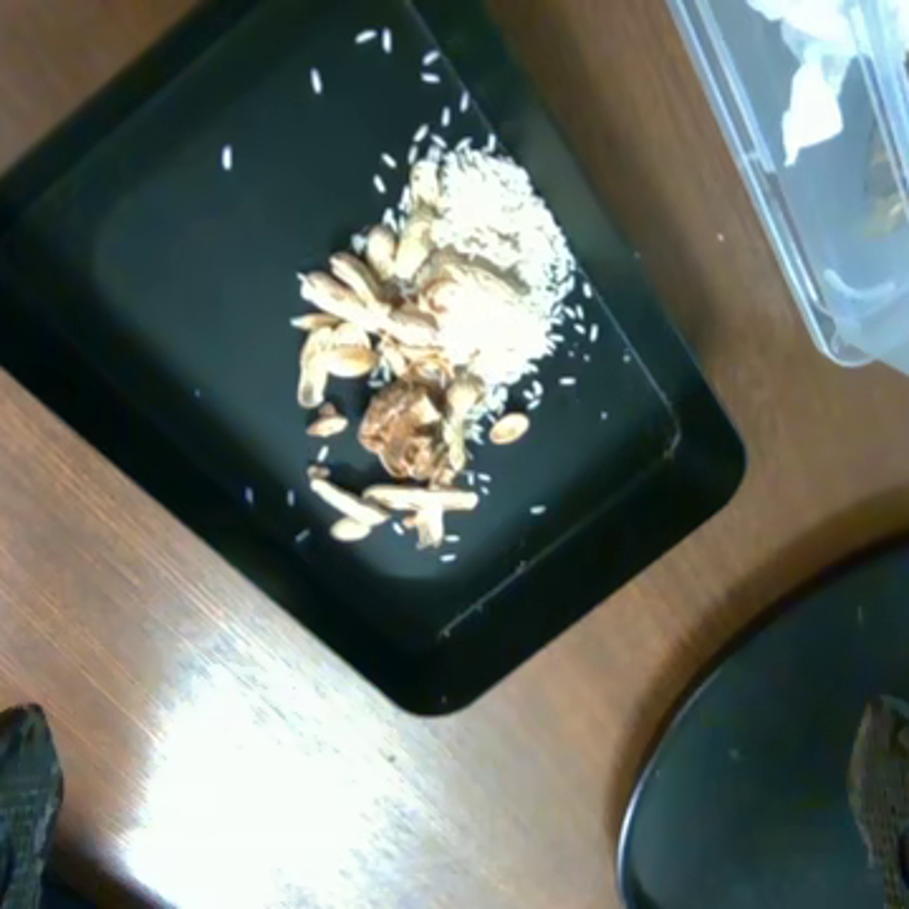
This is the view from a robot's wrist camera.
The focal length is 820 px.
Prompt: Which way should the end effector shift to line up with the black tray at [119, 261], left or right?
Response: left

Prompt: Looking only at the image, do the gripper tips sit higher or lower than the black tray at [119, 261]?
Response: lower

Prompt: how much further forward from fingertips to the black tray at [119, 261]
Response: approximately 8.3 in

